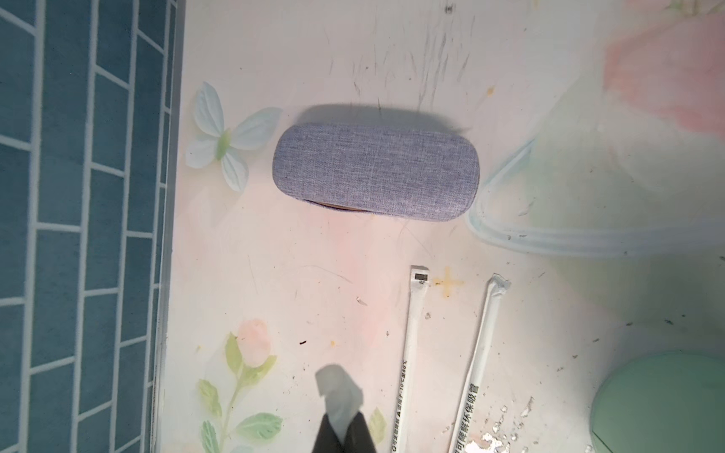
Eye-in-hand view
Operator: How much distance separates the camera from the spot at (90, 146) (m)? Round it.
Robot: about 0.27 m
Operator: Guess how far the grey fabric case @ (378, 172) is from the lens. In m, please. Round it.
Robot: about 0.22 m
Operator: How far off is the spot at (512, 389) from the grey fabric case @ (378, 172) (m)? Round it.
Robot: about 0.19 m
